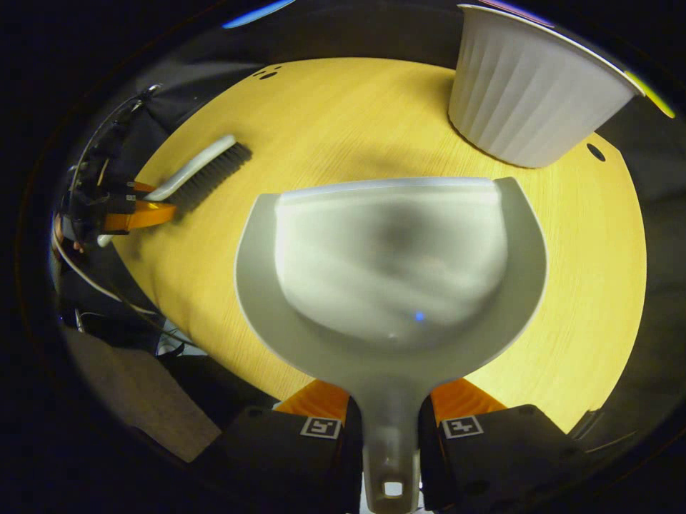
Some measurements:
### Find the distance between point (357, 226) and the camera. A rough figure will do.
About 18 centimetres

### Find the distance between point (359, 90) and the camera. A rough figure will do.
About 31 centimetres

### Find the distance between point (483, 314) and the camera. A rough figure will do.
About 13 centimetres

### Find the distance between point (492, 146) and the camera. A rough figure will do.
About 21 centimetres

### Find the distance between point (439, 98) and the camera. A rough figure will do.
About 28 centimetres

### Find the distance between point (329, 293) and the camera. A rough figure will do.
About 17 centimetres

